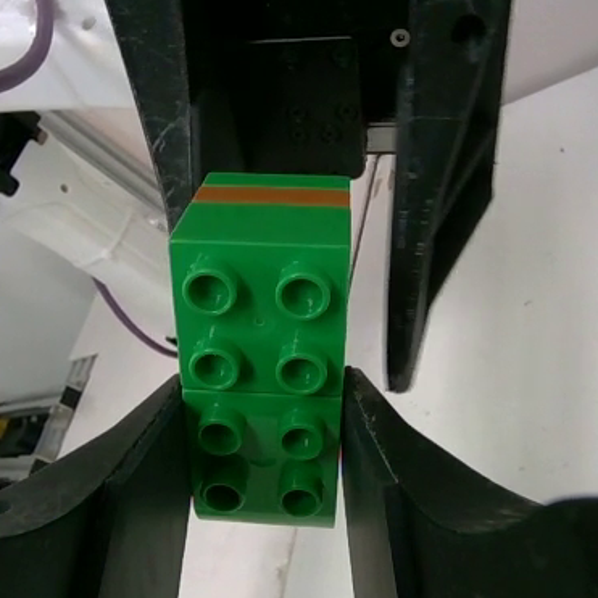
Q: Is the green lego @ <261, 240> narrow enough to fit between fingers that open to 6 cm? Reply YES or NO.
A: YES
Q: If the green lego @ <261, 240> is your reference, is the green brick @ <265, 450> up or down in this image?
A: down
